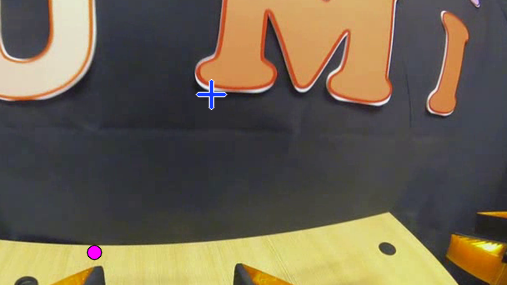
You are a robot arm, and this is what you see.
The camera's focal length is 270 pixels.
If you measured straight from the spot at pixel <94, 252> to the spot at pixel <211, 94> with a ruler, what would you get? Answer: 46.7 centimeters.
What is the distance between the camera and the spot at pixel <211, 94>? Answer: 40.4 centimeters.
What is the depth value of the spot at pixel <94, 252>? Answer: 46.9 centimeters.
